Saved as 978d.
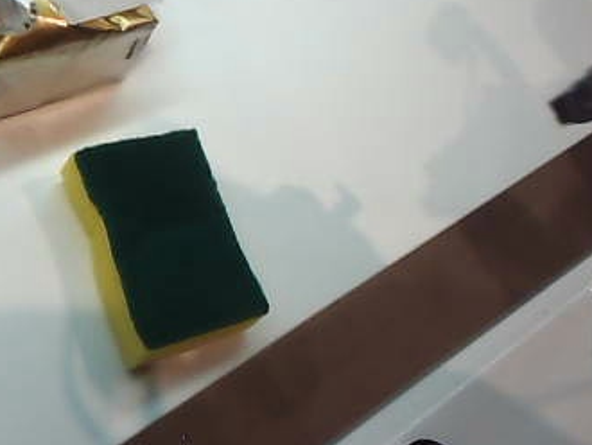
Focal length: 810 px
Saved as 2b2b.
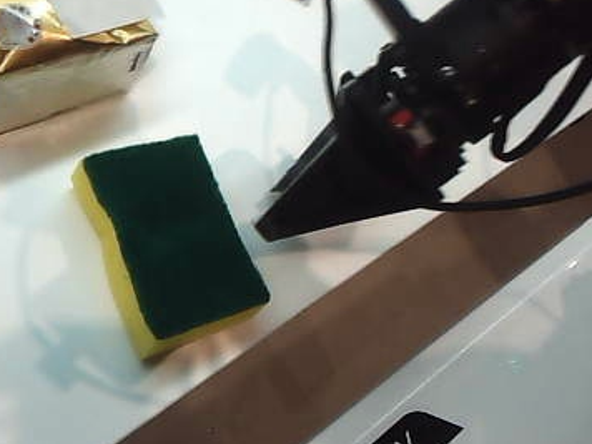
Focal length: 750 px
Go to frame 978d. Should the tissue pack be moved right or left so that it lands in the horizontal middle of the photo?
Right
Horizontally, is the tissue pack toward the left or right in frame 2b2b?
Left
